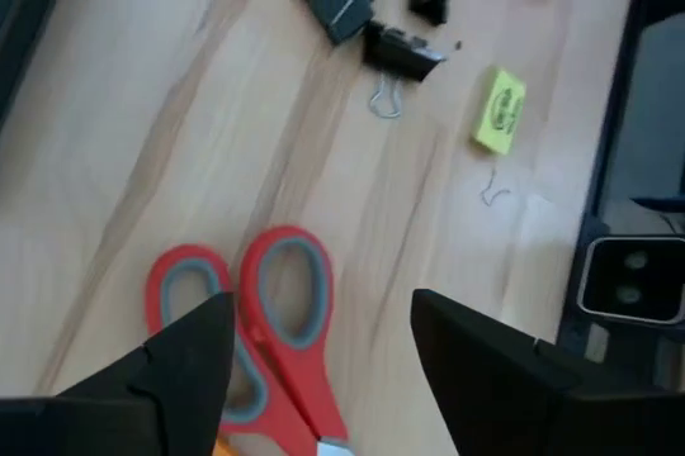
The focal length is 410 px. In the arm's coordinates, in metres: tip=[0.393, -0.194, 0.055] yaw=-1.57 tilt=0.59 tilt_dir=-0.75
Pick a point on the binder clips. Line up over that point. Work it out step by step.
Binder clips: at (400, 51)
Going straight down, the gripper lands at: (250, 290)
Offset right in the image ≈ 0.073 m
Offset up in the image ≈ 0.112 m
Image right, in the arm's axes = (cos(yaw), sin(yaw)) = (cos(-1.57), sin(-1.57)) = (0.001, -1.000)
Image up, in the arm's axes = (-sin(yaw), cos(yaw)) = (1.000, 0.001)
Move = offset right × image right + offset up × image up = 0.073 × (0.001, -1.000) + 0.112 × (1.000, 0.001) = (0.112, -0.073) m
New position = tip + move = (0.393, -0.194) + (0.112, -0.073) = (0.505, -0.267) m
Length of the move = √(0.112² + (-0.073)²) = 0.134 m
Already lined up (within 0.02 m)? 0.134 ≥ 0.02, so no
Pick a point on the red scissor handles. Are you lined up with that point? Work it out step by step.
Red scissor handles: at (253, 316)
Going straight down, the gripper lands at: (250, 290)
Offset right in the image ≈ 0.001 m
Offset up in the image ≈ -0.009 m
Image right, in the arm's axes = (cos(yaw), sin(yaw)) = (cos(-1.57), sin(-1.57)) = (0.001, -1.000)
Image up, in the arm's axes = (-sin(yaw), cos(yaw)) = (1.000, 0.001)
Move = offset right × image right + offset up × image up = 0.001 × (0.001, -1.000) + (-0.009) × (1.000, 0.001) = (-0.009, -0.001) m
New position = tip + move = (0.393, -0.194) + (-0.009, -0.001) = (0.384, -0.195) m
Length of the move = √((-0.009)² + (-0.001)²) = 0.009 m
Lined up (within 0.02 m)? 0.009 < 0.02, so yes
